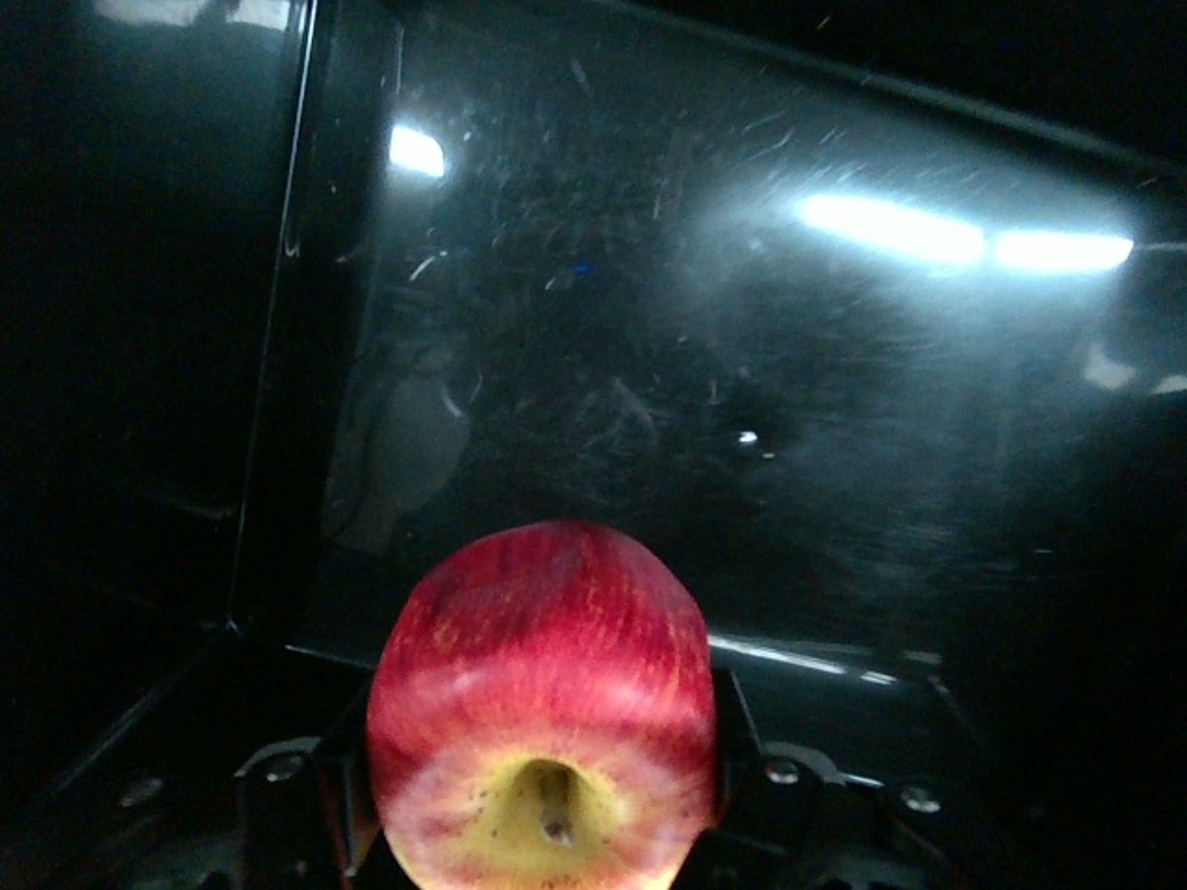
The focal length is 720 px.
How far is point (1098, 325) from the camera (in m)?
0.212
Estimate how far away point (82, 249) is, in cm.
13.8
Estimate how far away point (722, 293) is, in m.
0.212
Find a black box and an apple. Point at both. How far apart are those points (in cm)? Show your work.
Black box: at (779, 371), depth ≈ 21.8 cm
Apple: at (542, 696), depth ≈ 11.9 cm
Offset across the image ≈ 9.1 cm
Depth offset = 21.8 - 11.9 = 9.9 cm
Distance = √(offset across the image² + depth offset²) = √(9.1² + 9.9²) = 13.4 cm
